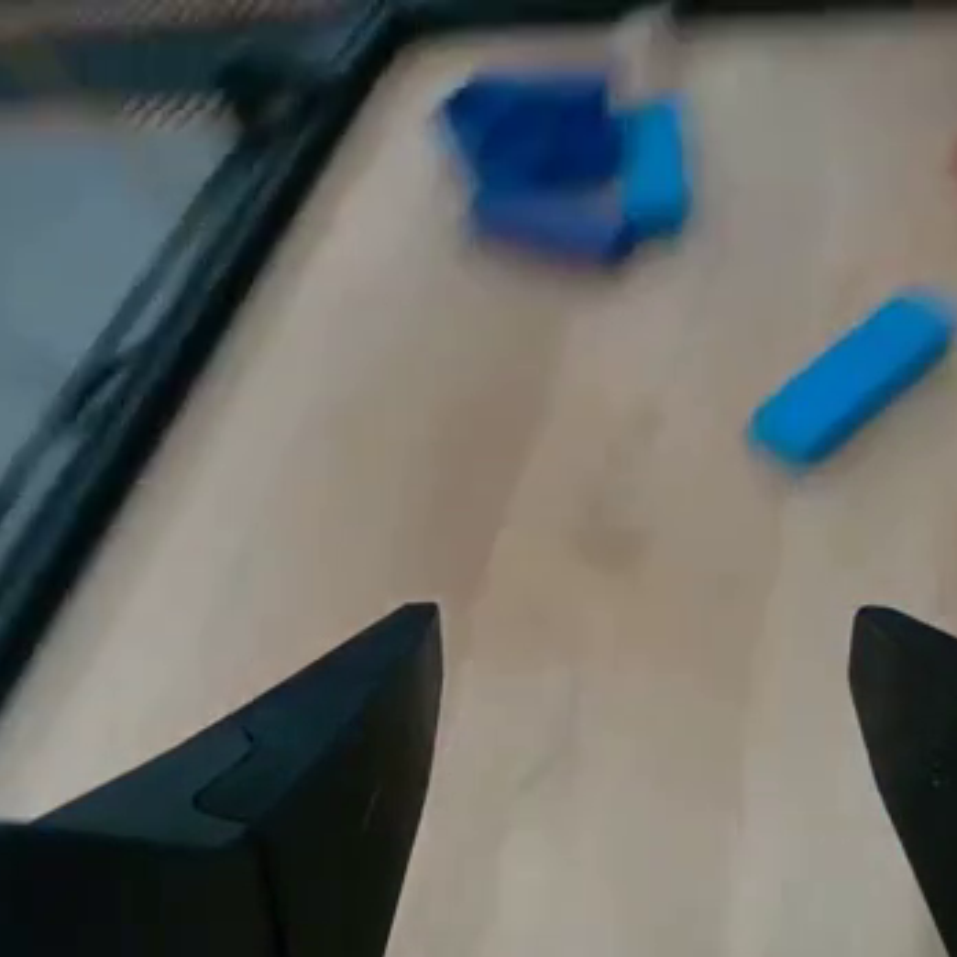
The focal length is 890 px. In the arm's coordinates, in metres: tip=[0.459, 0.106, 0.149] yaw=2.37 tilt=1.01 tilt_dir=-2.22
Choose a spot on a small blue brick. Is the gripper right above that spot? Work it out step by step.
Small blue brick: pixel (875, 361)
Going straight down, the gripper lands at: (725, 928)
Gap right in the picture ≈ 0.070 m
Gap up in the picture ≈ 0.168 m
Picture right, in the arm's axes = (cos(yaw), sin(yaw)) = (cos(2.37), sin(2.37)) = (-0.717, 0.697)
Picture up, in the arm's axes = (-sin(yaw), cos(yaw)) = (-0.697, -0.717)
Move = gap right × picture right + gap up × picture up = 0.070 × (-0.717, 0.697) + 0.168 × (-0.697, -0.717) = (-0.167, -0.072) m
New position = tip + move = (0.459, 0.106) + (-0.167, -0.072) = (0.292, 0.034) m
Distance to move = √((-0.167)² + (-0.072)²) = 0.182 m
Lined up (within 0.02 m)? 0.182 ≥ 0.02, so no
